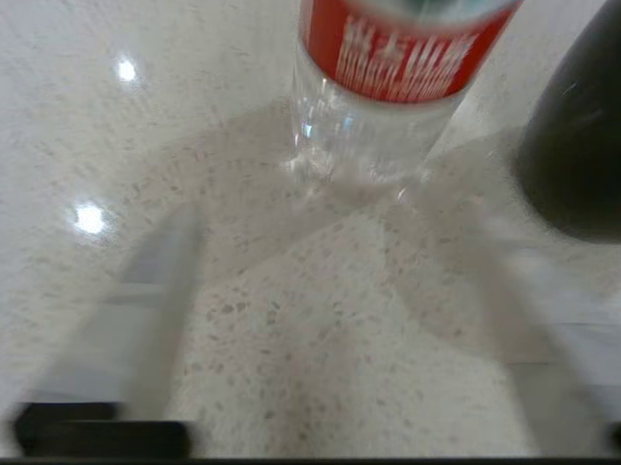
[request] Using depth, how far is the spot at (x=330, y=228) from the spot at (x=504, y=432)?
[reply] Just about 0.105 m.
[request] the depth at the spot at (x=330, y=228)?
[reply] About 0.194 m.
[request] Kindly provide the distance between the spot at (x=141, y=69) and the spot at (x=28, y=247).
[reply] Approximately 0.103 m.
